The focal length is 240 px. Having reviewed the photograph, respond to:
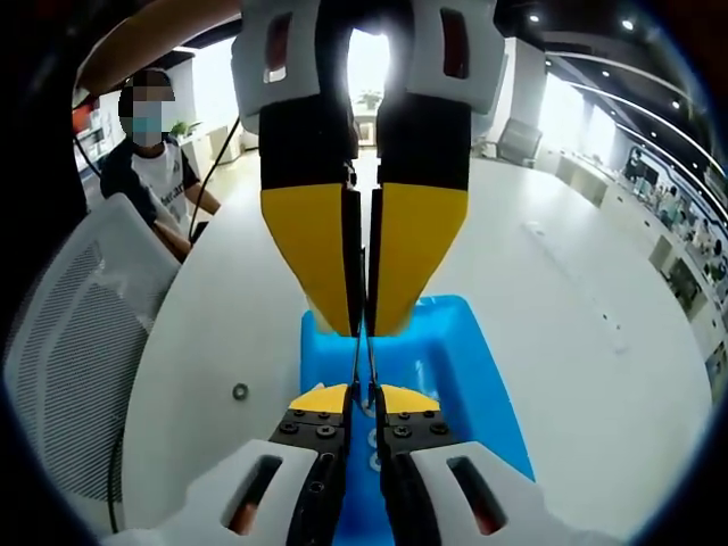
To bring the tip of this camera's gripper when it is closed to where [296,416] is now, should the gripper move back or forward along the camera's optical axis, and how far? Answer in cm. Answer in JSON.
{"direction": "back", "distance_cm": 5.1}

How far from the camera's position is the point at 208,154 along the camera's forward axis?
8.790 ft

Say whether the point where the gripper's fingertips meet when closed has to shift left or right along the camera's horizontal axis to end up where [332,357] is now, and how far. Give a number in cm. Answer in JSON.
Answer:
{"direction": "left", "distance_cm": 3.1}

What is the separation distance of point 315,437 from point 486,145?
3.17 m

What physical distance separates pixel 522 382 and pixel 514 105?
4144 mm

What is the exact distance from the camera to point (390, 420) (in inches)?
2.97

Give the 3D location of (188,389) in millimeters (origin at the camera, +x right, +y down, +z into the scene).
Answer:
(-159, 99, 153)

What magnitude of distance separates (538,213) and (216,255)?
0.62 meters

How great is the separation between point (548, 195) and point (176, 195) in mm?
1203

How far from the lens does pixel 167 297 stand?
22.9 cm

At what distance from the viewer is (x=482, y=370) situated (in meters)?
0.14

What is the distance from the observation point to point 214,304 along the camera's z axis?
22.8 centimetres

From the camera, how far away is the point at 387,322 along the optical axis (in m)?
0.07

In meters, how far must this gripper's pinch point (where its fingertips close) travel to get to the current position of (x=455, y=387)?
0.08

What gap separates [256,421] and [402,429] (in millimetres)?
136

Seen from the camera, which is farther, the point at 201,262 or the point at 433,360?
the point at 201,262

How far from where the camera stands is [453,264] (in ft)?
0.93

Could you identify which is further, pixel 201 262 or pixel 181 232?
pixel 181 232

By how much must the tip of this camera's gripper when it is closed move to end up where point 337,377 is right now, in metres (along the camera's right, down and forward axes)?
(-0.027, 0.015, 0.051)

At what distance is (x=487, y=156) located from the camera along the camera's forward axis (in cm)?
231.5

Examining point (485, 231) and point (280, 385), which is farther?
point (485, 231)

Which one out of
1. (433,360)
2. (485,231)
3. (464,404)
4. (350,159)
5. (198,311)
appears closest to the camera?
(350,159)

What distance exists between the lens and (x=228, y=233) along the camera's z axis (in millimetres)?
330

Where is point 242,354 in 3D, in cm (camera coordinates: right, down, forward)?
(-11.1, 6.8, 18.8)

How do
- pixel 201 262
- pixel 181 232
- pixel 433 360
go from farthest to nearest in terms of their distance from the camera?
pixel 181 232
pixel 201 262
pixel 433 360

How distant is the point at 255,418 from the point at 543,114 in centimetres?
423.8

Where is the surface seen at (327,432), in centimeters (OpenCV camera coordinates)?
(-1.3, 5.0, 6.5)
